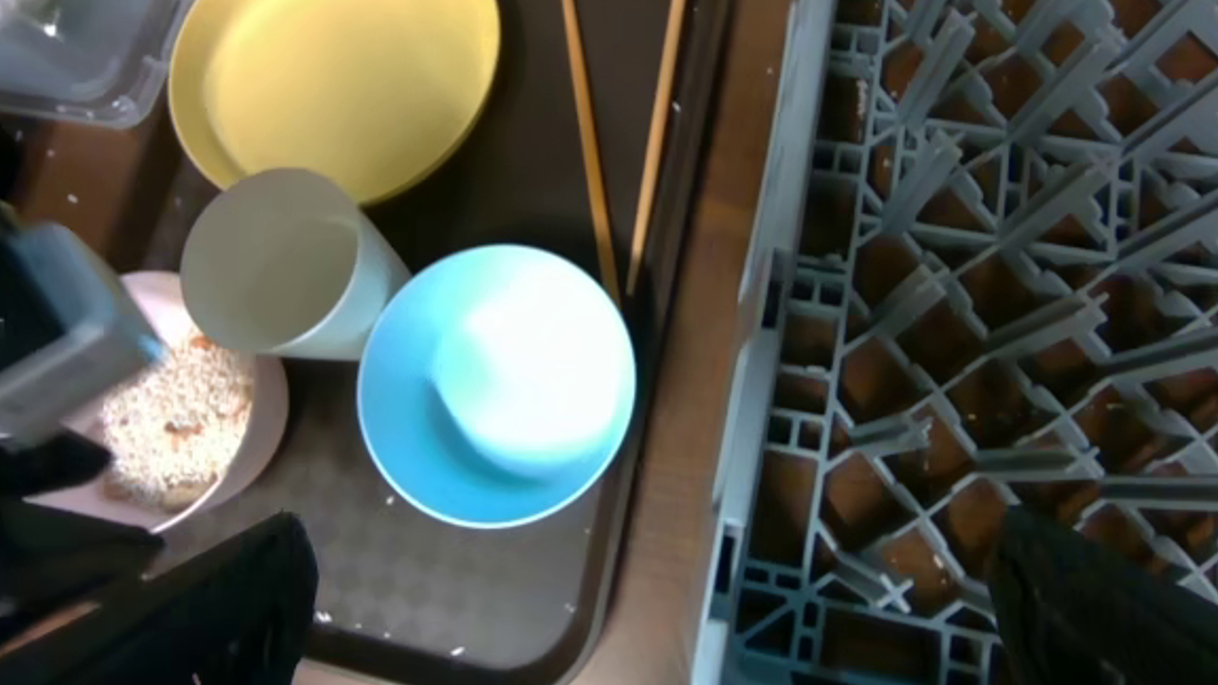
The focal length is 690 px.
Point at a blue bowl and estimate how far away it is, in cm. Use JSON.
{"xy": [497, 375], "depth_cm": 33.3}
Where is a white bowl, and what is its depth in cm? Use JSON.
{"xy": [153, 284], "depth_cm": 31.3}
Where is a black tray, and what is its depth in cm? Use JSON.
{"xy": [459, 609], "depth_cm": 31.3}
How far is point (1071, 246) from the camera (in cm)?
31.8
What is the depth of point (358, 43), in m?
0.386
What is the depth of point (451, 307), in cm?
32.2
